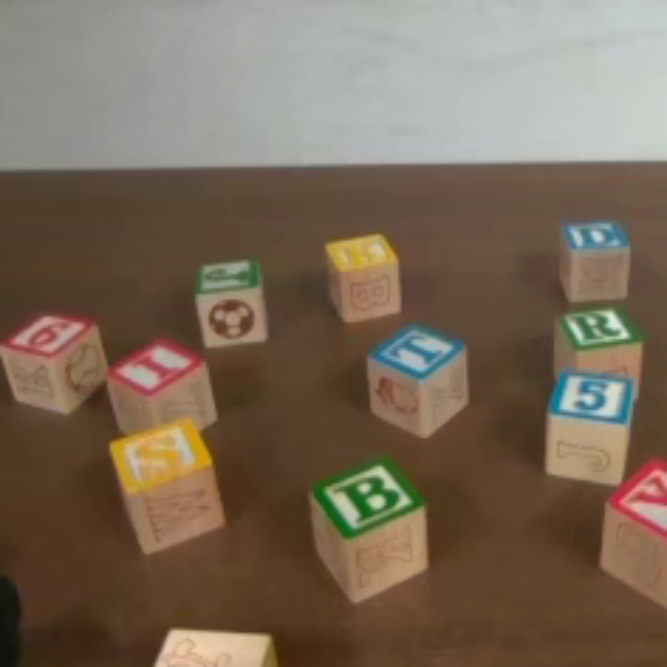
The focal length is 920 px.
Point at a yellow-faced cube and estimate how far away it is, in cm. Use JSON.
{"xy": [360, 258], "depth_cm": 44.7}
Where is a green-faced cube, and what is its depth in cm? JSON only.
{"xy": [366, 498], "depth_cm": 30.4}
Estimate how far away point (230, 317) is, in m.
0.429
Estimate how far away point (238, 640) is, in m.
0.255
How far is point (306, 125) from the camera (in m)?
0.608
